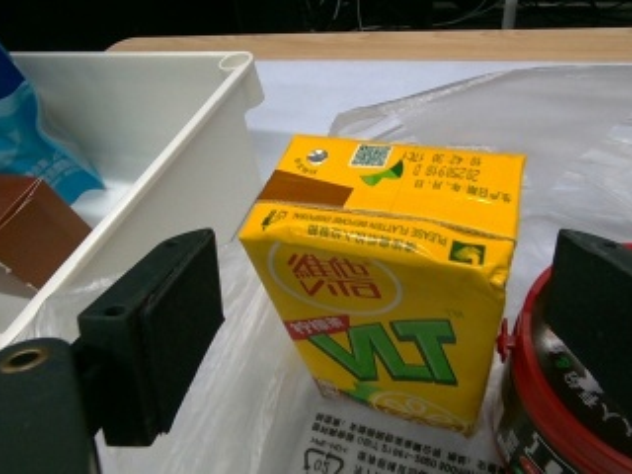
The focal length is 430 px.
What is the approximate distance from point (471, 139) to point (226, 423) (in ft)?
0.43

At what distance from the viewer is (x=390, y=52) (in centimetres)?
39.7

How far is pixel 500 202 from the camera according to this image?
0.306 ft

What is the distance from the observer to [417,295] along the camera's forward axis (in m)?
0.10

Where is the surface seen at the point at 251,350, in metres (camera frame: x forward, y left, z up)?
(0.164, 0.024, -0.043)

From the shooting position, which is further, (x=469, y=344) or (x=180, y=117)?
(x=180, y=117)

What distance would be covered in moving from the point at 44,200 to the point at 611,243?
256mm

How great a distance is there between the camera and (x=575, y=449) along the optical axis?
9.6 centimetres

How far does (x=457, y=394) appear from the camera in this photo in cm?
12.8

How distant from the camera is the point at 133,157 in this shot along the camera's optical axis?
1.056ft

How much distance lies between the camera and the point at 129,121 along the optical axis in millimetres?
299

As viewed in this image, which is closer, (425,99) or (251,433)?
(425,99)

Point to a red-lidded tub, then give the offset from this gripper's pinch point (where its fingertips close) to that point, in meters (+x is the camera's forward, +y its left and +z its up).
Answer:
(532, 419), offset (-0.004, -0.040, -0.041)

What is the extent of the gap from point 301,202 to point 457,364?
0.06 metres

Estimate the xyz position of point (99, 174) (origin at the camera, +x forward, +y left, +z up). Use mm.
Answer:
(324, 157, 46)

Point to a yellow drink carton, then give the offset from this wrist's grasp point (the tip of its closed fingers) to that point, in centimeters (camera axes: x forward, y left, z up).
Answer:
(392, 245), offset (-2.0, 0.0, 0.5)

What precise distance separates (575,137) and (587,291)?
0.10m

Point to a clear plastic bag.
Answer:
(621, 149)

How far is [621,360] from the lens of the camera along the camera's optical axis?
0.233 ft

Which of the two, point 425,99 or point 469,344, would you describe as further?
point 425,99
